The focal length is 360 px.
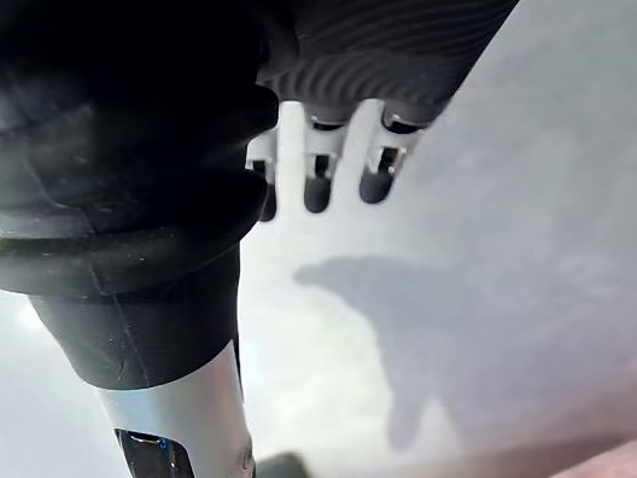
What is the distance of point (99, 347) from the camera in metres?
0.07

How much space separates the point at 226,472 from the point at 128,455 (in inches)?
1.04

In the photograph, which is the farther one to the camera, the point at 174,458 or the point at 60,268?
the point at 174,458

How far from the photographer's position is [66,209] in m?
0.05

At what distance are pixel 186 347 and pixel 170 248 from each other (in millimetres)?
27

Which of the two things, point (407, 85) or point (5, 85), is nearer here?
point (5, 85)

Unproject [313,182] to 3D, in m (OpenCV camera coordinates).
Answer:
(-0.003, -0.029, 0.191)

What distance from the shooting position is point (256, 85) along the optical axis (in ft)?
0.20

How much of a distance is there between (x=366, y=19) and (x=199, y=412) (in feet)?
0.30

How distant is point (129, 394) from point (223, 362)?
0.02 meters

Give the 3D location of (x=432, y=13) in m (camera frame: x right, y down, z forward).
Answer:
(0.022, -0.043, 0.073)

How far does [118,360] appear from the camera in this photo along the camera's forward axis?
0.225ft

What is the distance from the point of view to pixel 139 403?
76 mm

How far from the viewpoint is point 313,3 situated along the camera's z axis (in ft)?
0.21

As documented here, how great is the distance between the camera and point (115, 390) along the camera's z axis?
7.3 centimetres

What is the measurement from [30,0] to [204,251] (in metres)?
0.04

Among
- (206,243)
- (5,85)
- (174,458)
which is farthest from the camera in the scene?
(174,458)

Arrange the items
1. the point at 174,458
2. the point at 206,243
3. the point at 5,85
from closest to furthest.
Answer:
the point at 5,85
the point at 206,243
the point at 174,458

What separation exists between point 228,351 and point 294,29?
6.8cm

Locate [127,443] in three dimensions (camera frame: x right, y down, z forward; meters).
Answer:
(-0.045, 0.048, 0.082)

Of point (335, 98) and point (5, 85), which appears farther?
point (335, 98)

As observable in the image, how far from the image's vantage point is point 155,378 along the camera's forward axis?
7.3 centimetres

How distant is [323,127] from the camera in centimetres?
15.0
